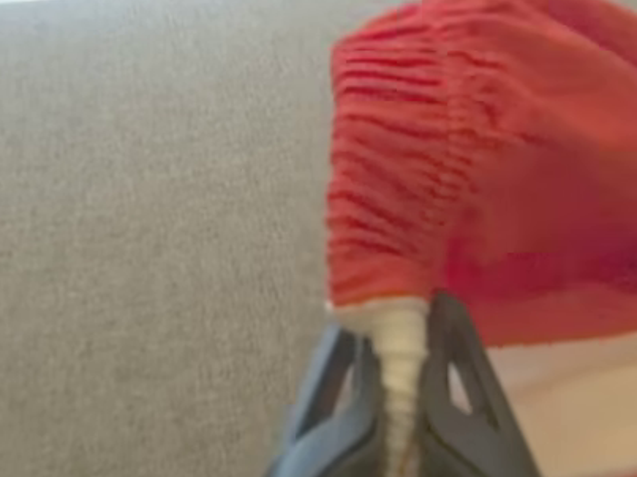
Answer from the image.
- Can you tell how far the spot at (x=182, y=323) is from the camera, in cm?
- It's about 20 cm away.
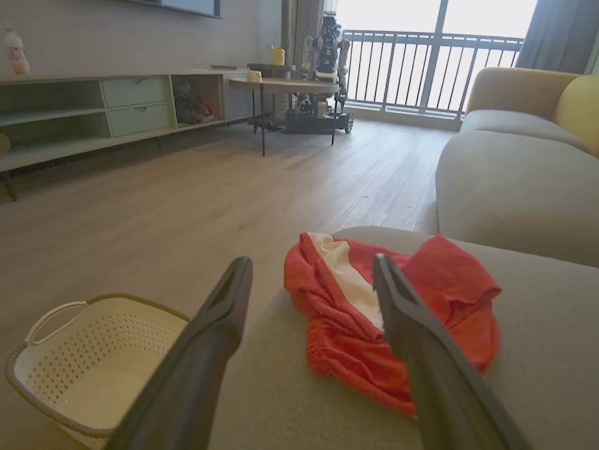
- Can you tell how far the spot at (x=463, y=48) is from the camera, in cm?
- It's about 277 cm away.
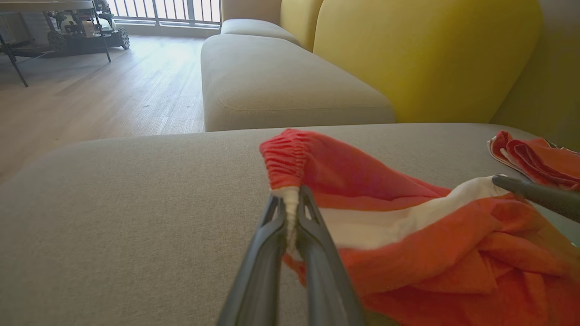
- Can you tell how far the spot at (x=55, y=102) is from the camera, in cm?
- It's about 112 cm away.
